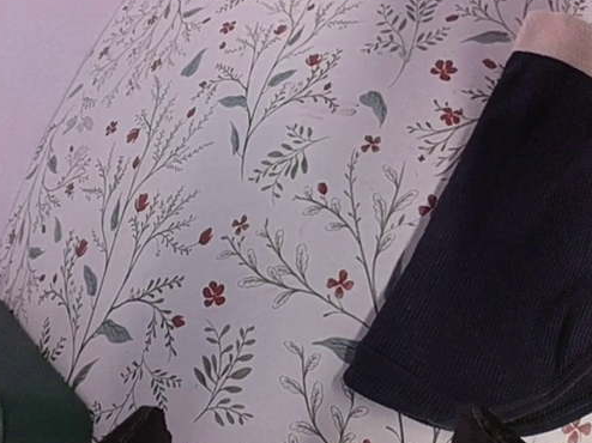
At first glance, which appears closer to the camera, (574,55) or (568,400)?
(568,400)

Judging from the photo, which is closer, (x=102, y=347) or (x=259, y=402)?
(x=259, y=402)

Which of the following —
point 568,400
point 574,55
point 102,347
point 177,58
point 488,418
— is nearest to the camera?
point 488,418

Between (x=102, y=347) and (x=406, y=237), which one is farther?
(x=102, y=347)

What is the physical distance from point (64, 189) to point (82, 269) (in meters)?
0.100

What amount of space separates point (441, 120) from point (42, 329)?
1.153ft

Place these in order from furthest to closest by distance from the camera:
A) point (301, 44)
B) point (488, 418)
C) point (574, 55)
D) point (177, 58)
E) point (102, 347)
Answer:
point (177, 58) > point (301, 44) > point (102, 347) > point (574, 55) > point (488, 418)

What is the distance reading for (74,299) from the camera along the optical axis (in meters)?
0.295

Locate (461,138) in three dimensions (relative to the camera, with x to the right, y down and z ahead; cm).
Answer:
(9.2, -4.6, 21.0)

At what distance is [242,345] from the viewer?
0.222 metres

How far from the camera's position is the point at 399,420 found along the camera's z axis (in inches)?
6.86

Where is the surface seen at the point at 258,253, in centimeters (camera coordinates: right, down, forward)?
(-2.2, 1.9, 23.8)

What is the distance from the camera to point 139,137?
32.6 cm

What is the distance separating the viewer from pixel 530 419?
14.6cm

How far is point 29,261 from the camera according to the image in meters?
0.344

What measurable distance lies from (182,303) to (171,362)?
0.125 ft

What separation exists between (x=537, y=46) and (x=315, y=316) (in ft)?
0.661

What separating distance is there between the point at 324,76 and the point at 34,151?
358mm

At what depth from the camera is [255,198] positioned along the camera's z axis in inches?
9.94

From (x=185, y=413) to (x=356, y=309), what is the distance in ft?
0.400

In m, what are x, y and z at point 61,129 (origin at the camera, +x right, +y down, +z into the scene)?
(-0.263, -0.103, 0.400)

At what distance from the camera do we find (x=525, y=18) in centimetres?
20.8

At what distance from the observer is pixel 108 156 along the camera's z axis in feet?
1.107
